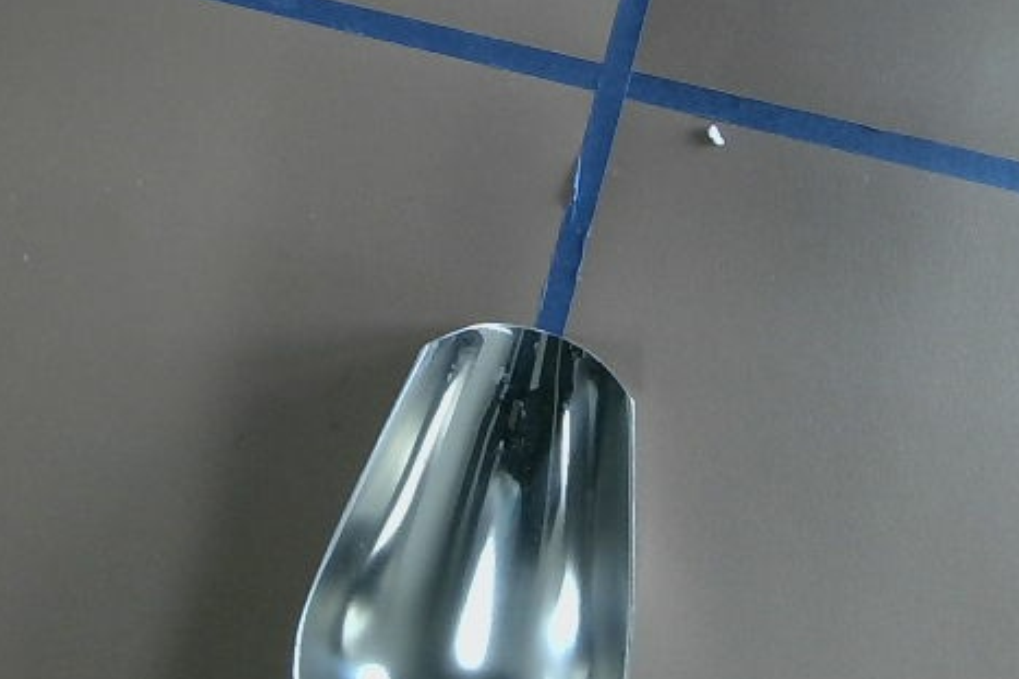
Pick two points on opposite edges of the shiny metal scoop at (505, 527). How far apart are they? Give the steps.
True size ≈ 9.2 cm
Edges: (339, 527), (631, 527)
Size in the image = 631 − 339 = 292 px
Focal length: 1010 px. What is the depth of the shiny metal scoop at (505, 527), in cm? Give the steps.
Distance from the camera = focal length × true size / size in the image = 1010 × 9.2 / 292 = 31.8 cm
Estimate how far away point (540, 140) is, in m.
0.348
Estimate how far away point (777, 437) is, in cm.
33.4
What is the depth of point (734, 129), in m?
0.344
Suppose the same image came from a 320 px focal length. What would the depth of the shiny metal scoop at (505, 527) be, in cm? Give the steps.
Distance from the camera = focal length × true size / size in the image = 320 × 9.2 / 292 = 10.1 cm
